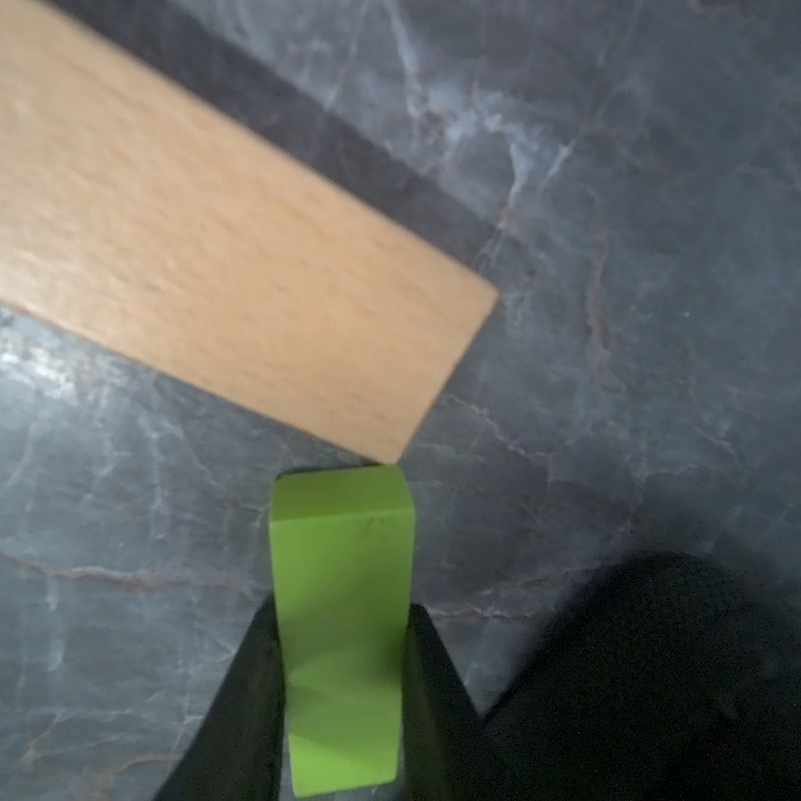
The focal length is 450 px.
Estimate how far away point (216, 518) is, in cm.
8.8
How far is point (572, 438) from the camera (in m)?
0.09
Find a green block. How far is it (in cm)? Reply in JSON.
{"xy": [344, 518], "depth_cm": 7.6}
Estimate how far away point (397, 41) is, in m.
0.06
